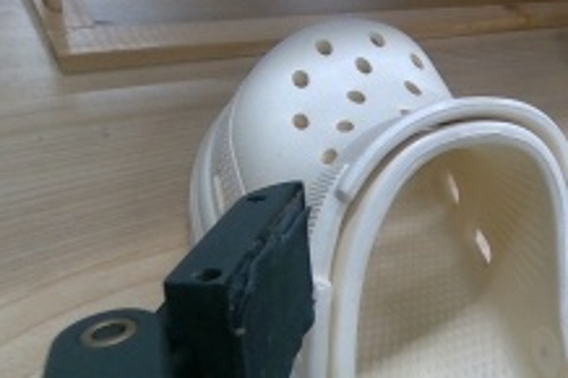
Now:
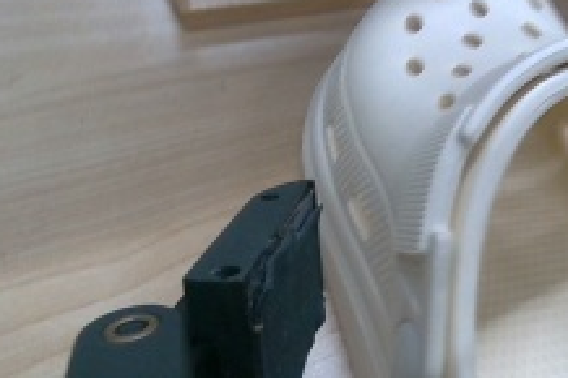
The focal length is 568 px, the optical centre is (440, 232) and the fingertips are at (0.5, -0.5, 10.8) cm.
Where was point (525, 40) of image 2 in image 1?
[405, 98]
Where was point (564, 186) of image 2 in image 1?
[447, 231]
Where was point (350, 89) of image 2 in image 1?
[237, 140]
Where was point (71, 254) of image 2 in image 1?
out of view
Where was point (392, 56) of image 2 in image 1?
[279, 108]
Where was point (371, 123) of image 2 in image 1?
[257, 175]
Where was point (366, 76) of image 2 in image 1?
[253, 128]
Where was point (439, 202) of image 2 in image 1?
[318, 254]
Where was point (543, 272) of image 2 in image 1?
[426, 313]
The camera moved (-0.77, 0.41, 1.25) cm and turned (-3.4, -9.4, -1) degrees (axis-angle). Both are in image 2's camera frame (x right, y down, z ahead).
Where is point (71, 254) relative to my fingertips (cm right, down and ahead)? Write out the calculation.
Match in image 1: out of view, so can't triangulate
Depth by eye ≈ 18.7 cm
Right of the camera ≈ -12.3 cm
Down from the camera ≈ 0.7 cm
Offset = (right, down, depth) - fingertips = (-12.3, 0.7, 18.7) - (0.5, -0.5, 10.8) = (-12.8, 1.2, 7.9) cm
Between the fingers? no
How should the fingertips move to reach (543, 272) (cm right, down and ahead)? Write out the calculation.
Match in image 1: (426, 313)
Lens distortion: small
Without the rotation = (426, 313) rotated by (3.4, 9.4, 1) degrees = (518, 280)
Parallax in x = 518 - 543 = -25 px
Pixels from centre = 518 - 440 = 78 px
Depth = (focal length × move right - pixels from centre × move ahead) / parallax = (568 × (-0.77) - 78 × 1.25) / (-25) = (-437.36 - 97.5) / (-25) = -534.86 / (-25) = 21.4 cm
Right of the camera = (x - centre x) × depth / focal length = (543 - 440) × 21.4 / 568 = 3.9 cm
Down from the camera = (y - centre y) × depth / focal length = (272 - 232) × 21.4 / 568 = 1.5 cm
Offset = (right, down, depth) - fingertips = (3.9, 1.5, 21.4) - (0.5, -0.5, 10.8) = (3.4, 2.0, 10.6) cm
Between the fingers? no
